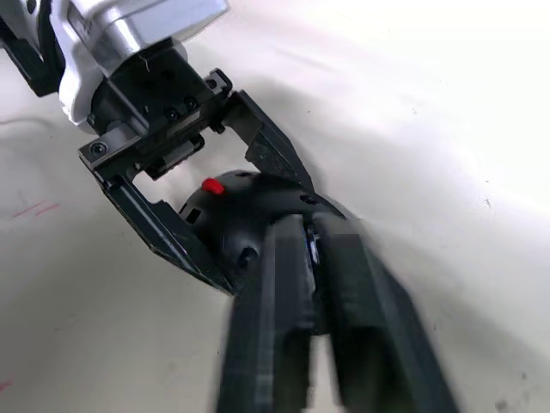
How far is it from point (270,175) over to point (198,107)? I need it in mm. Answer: 50 mm
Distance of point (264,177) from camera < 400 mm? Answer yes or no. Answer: yes
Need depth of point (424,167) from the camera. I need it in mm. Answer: 197 mm
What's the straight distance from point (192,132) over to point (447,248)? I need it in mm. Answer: 140 mm
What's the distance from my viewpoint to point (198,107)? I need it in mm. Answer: 155 mm
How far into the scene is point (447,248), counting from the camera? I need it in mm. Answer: 160 mm
